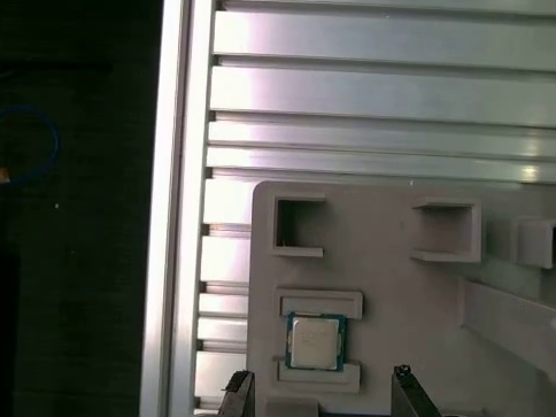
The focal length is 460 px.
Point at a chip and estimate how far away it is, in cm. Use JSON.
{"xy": [316, 336], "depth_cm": 29.2}
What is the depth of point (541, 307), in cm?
19.7
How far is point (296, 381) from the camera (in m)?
0.30
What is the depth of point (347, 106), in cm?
31.7
